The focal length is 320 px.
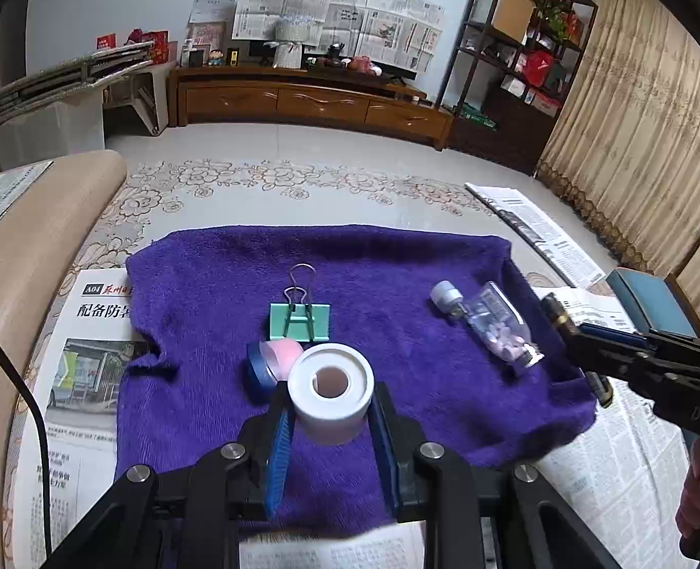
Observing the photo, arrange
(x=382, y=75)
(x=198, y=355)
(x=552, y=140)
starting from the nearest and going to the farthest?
1. (x=198, y=355)
2. (x=382, y=75)
3. (x=552, y=140)

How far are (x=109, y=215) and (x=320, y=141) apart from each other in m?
1.58

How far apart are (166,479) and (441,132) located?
233.3 centimetres

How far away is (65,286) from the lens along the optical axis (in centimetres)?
20.0

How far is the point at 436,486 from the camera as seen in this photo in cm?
6.3

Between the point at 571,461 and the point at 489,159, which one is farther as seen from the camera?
the point at 489,159

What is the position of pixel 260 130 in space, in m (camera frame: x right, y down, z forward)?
(-0.508, -0.912, 1.647)

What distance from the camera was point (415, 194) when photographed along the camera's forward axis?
0.44 m

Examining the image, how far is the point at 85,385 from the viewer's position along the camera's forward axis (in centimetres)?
15.1

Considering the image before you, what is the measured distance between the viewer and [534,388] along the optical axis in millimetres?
233

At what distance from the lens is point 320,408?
0.301ft

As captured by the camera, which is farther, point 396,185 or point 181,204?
point 396,185

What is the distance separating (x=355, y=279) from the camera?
0.28 m

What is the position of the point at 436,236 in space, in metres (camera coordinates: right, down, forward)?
(0.085, -0.047, 0.300)

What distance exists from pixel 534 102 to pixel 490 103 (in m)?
0.38

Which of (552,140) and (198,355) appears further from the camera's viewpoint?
(552,140)

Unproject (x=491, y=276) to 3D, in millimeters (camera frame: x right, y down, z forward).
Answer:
(150, -10, 311)

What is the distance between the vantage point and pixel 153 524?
0.156ft

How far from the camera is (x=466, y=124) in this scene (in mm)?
2016

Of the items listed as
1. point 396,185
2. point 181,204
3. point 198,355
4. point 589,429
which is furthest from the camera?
point 396,185

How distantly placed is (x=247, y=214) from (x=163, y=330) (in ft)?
0.60

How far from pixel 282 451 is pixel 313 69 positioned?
1.99 m

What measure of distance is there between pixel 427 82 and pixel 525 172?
1.17 metres
